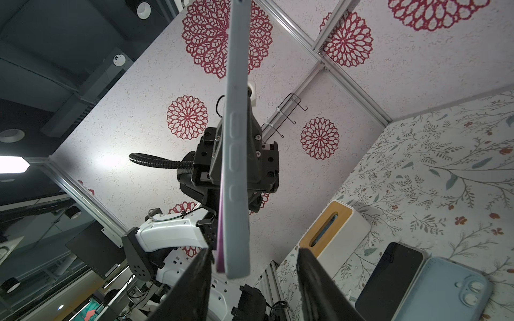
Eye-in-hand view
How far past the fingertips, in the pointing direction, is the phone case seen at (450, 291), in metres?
Around 0.093 metres

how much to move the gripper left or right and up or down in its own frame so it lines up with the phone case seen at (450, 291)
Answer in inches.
11.2 inches to the right, 7.6 inches down

